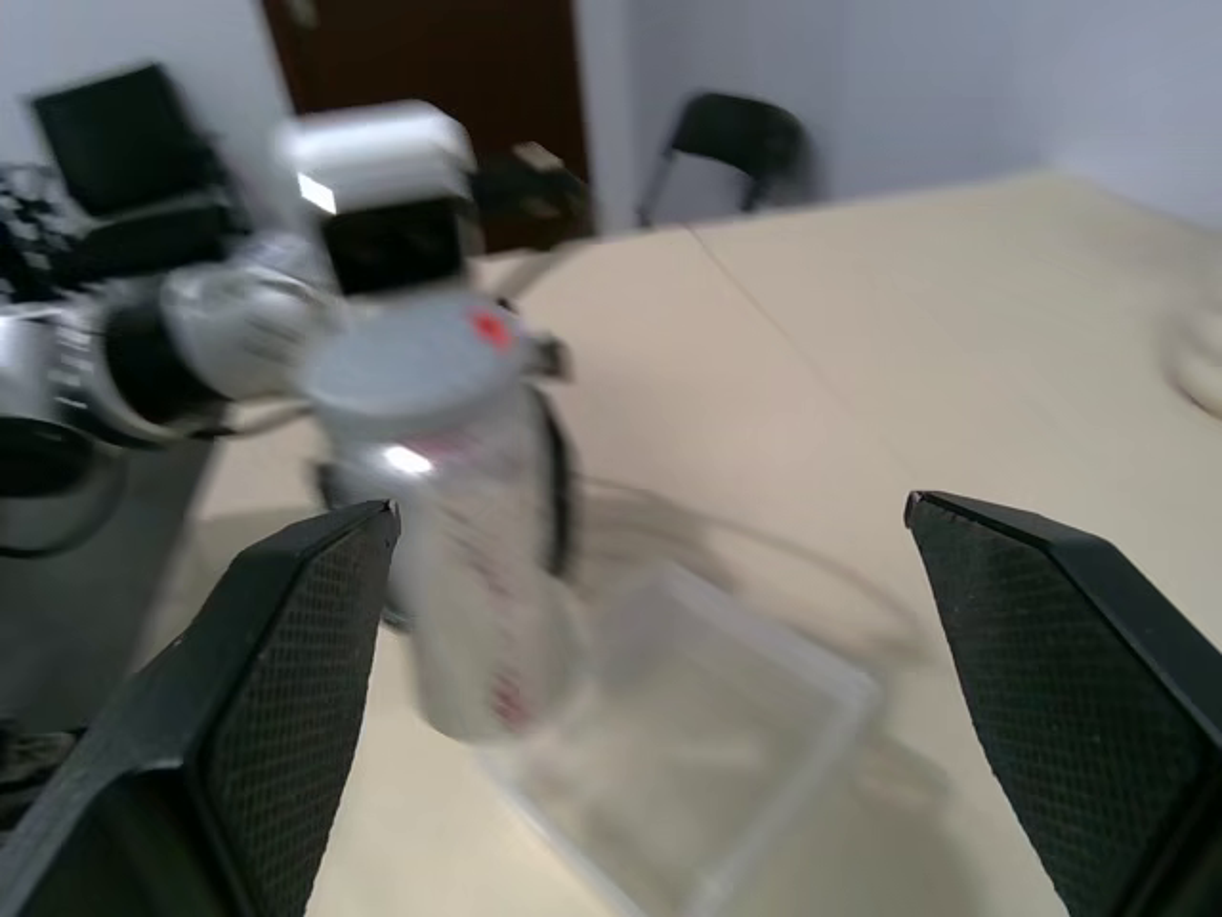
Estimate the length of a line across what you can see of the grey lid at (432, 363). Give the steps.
Physical size: about 4.7 cm
Edge pixels: (312, 403), (524, 333)
Apparent size = sqrt((524 - 312)^2 + (403 - 333)^2) = 223 px
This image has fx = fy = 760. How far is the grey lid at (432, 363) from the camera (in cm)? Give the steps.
Distance from the camera = focal length * physical size / apparent size = 760 * 4.7 / 223 = 16.0 cm
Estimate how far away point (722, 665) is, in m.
0.314
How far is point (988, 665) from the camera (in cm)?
8.3
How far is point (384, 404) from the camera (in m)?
0.148
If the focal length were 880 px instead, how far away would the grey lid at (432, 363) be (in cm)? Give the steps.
Distance from the camera = focal length * physical size / apparent size = 880 * 4.7 / 223 = 18.5 cm
